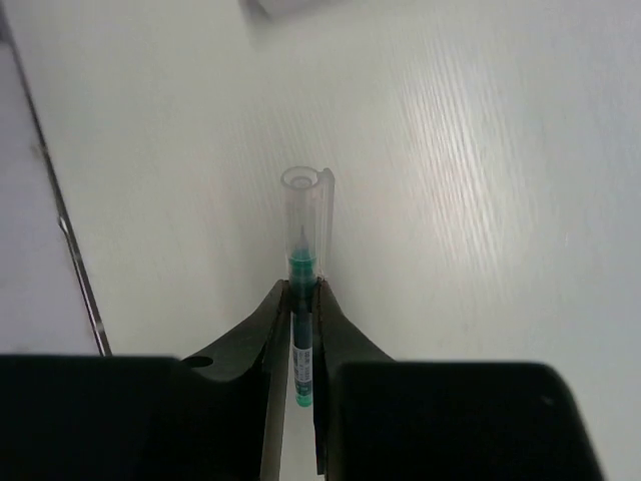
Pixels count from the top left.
1. Please estimate how far point (260, 100) lies from point (266, 445). Measure in millimeters.
The distance is about 274 millimetres.
2. Tell me the distance between the camera and point (131, 190). Measure in millimeters.
The depth is 326 millimetres.
3. In this picture, how far from the camera is point (216, 24)? Measure in millimeters.
Close to 301 millimetres.
4. What's the depth to point (290, 85)? Measure in millimeters.
It's about 296 millimetres away.
5. How far does point (260, 100) lie from the point of view of this shot? Measure in millimeters.
The depth is 301 millimetres.
6. What's the spatial distance between point (89, 233) and point (216, 24)? Measure in millimeters.
I get 204 millimetres.
7. Looking at this photo, what's the depth of point (89, 233)? Measure in millimeters.
Point (89, 233) sits about 337 millimetres away.
